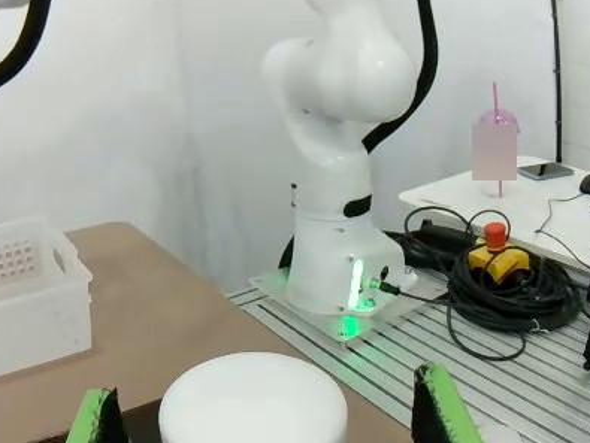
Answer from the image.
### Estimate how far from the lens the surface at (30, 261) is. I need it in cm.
58.0

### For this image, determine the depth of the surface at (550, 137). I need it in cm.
242.6

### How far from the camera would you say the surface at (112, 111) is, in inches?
51.1

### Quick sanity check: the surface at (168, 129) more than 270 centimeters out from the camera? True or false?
False.

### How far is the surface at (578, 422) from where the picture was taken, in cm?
54.8

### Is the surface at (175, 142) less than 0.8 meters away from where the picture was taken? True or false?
False.

